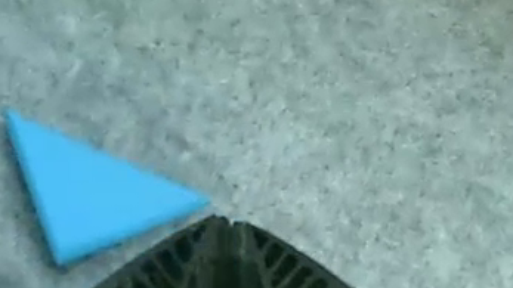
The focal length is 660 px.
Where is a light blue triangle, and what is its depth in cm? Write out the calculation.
Position in the image: (95, 201)
Opposite edges: (61, 263), (108, 155)
Apparent size = sqrt((108 - 61)^2 + (263 - 155)^2) = 118 px
True size ≈ 2.4 cm
Distance from the camera = focal length * true size / apparent size = 660 * 2.4 / 118 = 13.4 cm
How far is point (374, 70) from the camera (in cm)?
17.8
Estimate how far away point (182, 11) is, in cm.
16.8
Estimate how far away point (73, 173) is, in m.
0.139
